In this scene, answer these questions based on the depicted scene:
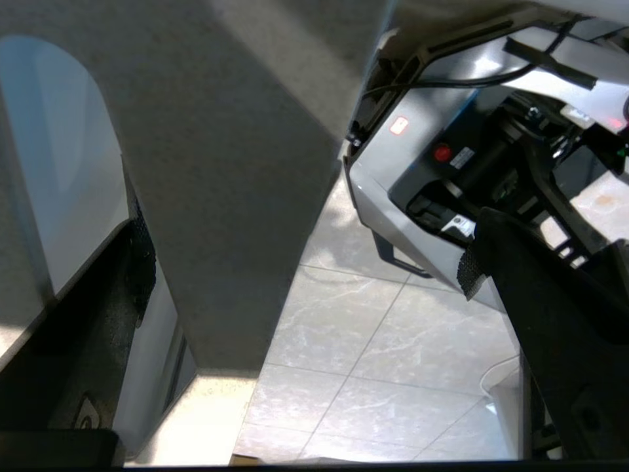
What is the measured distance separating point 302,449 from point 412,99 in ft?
6.32

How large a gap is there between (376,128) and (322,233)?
0.50 meters

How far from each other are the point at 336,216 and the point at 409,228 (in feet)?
1.09

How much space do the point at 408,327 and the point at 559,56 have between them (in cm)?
98.8

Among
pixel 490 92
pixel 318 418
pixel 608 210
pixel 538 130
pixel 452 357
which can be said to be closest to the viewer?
pixel 490 92

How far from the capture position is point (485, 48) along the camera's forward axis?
2.061ft

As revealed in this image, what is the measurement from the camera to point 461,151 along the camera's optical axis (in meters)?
0.74

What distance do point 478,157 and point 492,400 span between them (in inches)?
52.35

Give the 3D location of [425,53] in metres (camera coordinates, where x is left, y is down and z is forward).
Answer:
(-0.169, -0.281, 0.665)

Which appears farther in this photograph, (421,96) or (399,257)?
(399,257)

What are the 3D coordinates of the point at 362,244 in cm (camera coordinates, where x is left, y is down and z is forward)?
(-12.9, 2.4, 120.5)

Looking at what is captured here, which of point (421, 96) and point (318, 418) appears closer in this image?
point (421, 96)

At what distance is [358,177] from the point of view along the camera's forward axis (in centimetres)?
77.3

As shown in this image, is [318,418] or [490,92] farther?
[318,418]

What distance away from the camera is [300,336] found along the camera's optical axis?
58.54 inches

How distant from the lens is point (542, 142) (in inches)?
30.19

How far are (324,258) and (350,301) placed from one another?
205 millimetres

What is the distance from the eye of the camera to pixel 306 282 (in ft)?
4.29

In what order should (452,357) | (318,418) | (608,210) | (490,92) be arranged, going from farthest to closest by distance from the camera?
(318,418)
(452,357)
(608,210)
(490,92)

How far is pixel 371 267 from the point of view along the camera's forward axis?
126.0 centimetres

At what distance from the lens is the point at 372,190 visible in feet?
2.57

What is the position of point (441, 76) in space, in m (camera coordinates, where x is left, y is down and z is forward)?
(-0.191, -0.242, 0.655)

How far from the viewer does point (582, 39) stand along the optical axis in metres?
0.64
